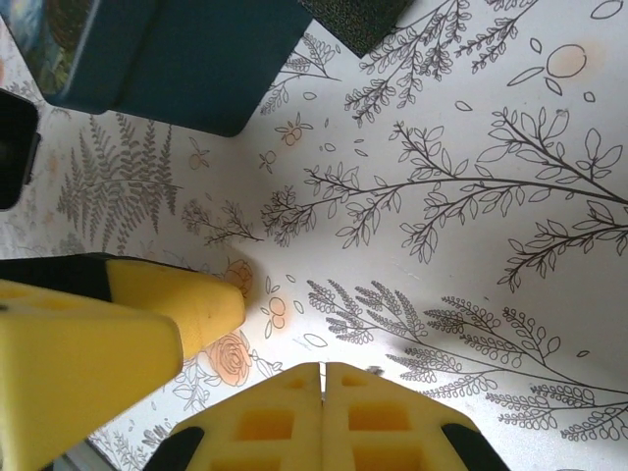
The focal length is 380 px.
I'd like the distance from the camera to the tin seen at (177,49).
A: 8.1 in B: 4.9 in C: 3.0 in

B

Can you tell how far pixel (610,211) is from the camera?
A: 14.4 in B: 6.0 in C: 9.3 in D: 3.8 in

D

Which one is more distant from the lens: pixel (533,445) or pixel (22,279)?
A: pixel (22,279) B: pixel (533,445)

A

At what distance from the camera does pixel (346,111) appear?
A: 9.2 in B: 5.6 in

B

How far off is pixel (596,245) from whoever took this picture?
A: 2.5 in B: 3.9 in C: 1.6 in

B

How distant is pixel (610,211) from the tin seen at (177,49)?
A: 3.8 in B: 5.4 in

B

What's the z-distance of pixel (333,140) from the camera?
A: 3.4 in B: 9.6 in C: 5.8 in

C

